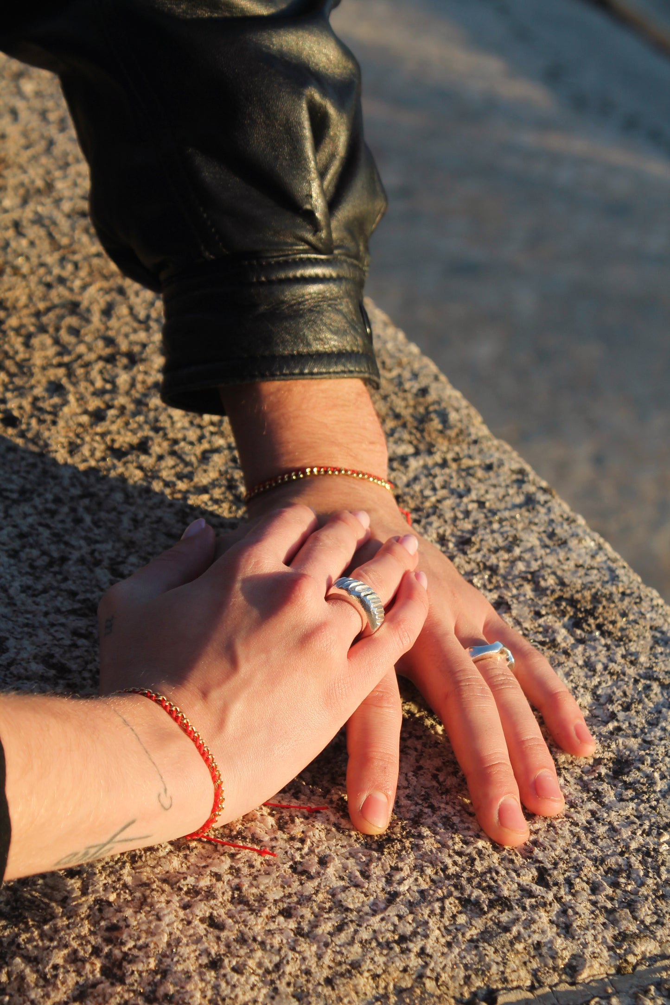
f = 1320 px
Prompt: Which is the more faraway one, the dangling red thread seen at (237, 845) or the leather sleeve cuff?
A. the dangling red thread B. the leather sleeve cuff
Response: B

